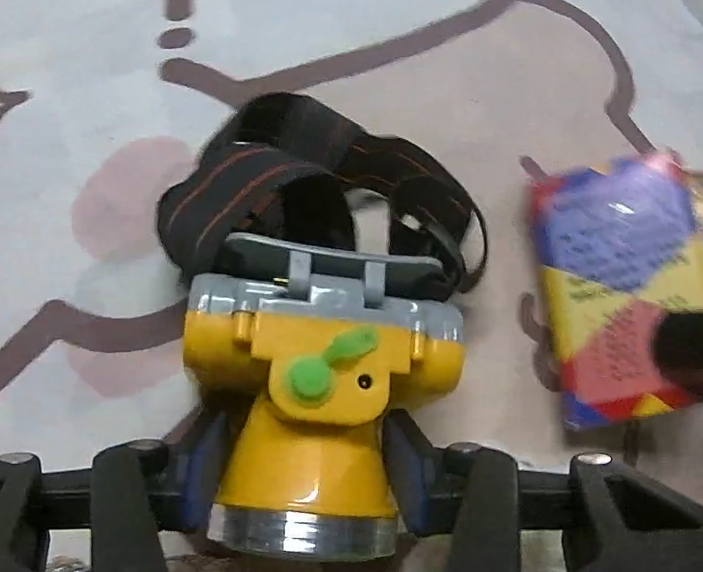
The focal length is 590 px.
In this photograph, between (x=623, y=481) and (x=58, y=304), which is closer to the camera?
(x=623, y=481)

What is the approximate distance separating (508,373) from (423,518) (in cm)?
10.6

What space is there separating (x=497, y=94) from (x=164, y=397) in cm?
17.6

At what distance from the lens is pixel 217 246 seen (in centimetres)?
12.7

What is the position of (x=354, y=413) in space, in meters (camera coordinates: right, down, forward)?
(0.001, 0.026, 0.116)

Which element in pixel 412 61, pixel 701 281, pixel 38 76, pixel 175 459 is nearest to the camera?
pixel 175 459

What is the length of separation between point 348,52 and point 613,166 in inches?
4.43

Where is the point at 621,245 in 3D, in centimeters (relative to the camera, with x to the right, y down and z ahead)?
(8.8, -1.3, 17.7)

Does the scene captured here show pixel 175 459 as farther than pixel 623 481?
Yes

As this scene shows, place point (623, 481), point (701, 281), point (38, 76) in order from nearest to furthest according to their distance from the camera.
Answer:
point (623, 481) < point (701, 281) < point (38, 76)

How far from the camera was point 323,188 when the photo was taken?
13.8 cm

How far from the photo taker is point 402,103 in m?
0.220

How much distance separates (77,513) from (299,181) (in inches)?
3.40

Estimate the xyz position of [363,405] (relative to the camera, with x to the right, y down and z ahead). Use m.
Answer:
(0.003, 0.024, 0.117)

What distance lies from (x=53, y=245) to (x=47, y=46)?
9.0cm

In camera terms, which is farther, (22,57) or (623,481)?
(22,57)

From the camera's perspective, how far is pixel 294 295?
12.3 cm

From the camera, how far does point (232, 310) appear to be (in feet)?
0.404

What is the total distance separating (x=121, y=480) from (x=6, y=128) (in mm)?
163

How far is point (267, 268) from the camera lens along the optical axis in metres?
0.128

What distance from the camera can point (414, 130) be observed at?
217mm

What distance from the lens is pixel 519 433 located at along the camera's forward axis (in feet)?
0.623

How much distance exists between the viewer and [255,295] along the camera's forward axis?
124mm
